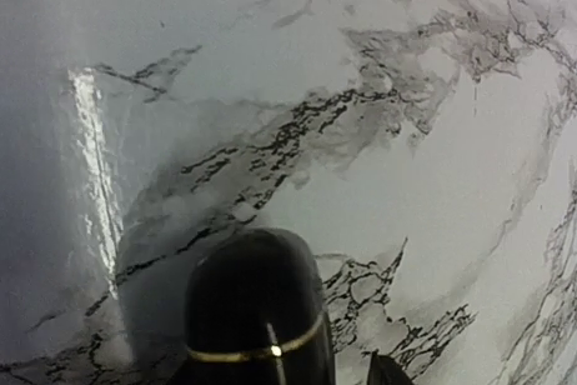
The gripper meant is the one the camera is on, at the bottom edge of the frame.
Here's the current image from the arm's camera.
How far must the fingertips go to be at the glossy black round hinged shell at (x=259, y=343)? 0.027 meters
